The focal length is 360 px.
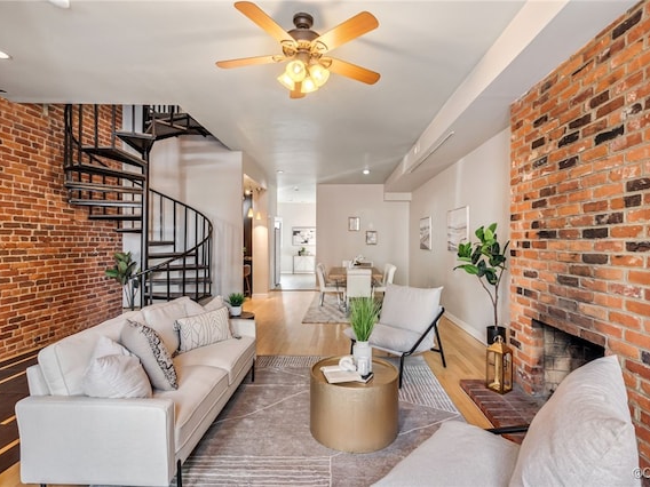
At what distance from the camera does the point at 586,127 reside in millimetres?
2126

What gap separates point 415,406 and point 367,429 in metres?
0.80

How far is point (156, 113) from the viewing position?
201 inches

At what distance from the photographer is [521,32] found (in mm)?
2169

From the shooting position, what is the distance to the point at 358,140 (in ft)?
16.6

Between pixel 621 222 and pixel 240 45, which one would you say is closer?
pixel 621 222

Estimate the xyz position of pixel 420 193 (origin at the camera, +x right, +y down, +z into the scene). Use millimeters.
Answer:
(2077, -1078, 7778)

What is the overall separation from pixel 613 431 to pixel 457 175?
16.2 ft

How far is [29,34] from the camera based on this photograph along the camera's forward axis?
8.43ft

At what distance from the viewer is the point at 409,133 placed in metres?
4.67

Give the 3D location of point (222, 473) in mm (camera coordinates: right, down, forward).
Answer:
(-574, 1299, 2063)

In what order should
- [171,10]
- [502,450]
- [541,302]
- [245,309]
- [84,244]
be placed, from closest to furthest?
[502,450] < [171,10] < [541,302] < [84,244] < [245,309]

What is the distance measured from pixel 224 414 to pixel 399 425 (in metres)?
1.30

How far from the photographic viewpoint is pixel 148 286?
5.66 metres

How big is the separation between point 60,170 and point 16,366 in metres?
2.28

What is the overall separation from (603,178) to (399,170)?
15.4 feet

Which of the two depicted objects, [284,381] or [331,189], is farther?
[331,189]

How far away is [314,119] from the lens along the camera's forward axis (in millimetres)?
4218

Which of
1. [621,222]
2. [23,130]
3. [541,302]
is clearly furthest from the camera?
[23,130]

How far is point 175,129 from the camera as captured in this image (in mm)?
4641

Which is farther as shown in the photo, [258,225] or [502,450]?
[258,225]

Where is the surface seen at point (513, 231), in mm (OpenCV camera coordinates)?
(1628, -104, 3072)

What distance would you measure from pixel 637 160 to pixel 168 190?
5796mm
